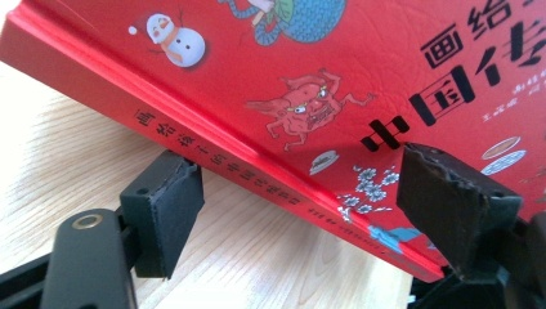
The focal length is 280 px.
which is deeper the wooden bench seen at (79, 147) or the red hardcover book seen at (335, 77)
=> The wooden bench lies farther out.
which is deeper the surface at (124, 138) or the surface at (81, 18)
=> The surface at (124, 138) lies farther out.
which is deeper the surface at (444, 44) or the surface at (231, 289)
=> The surface at (231, 289) lies farther out.
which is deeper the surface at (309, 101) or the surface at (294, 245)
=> The surface at (294, 245) lies farther out.
